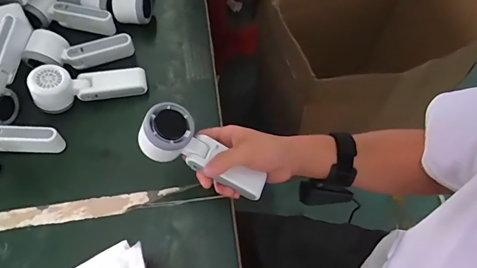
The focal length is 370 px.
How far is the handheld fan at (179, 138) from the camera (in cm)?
45.1
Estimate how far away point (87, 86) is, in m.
0.539
